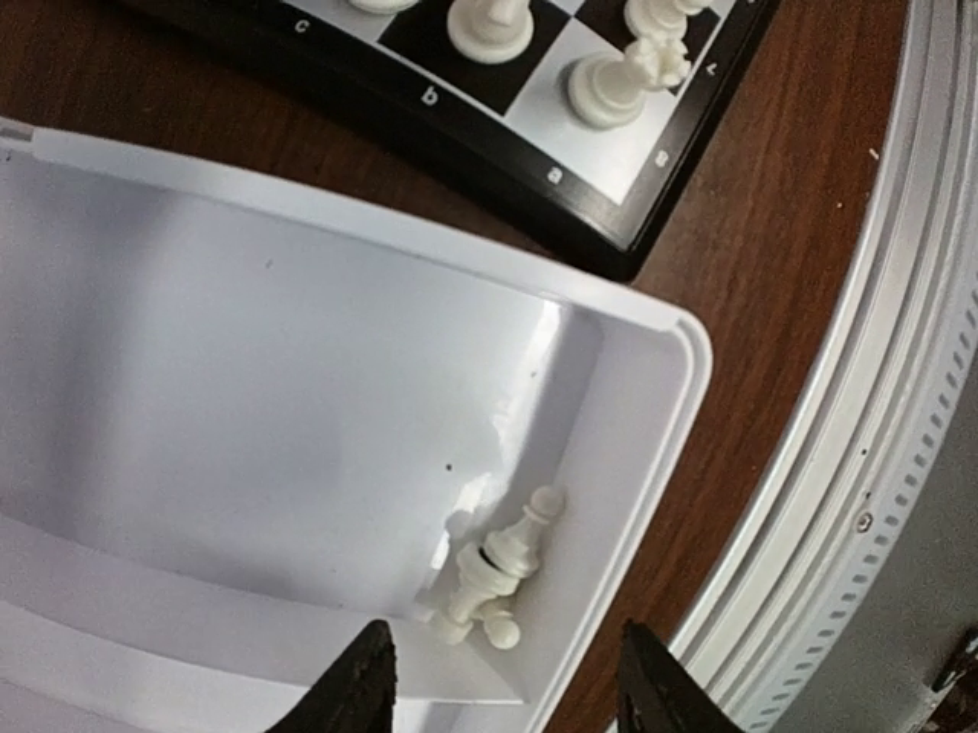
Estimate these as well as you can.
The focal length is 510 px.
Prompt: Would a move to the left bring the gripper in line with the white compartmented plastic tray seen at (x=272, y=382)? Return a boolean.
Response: true

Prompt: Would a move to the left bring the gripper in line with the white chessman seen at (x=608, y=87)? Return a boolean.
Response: false

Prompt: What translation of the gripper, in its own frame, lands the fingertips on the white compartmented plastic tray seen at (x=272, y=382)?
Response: left 5.5 cm / up 4.0 cm / forward 3.8 cm

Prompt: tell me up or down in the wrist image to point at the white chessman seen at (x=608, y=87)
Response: up

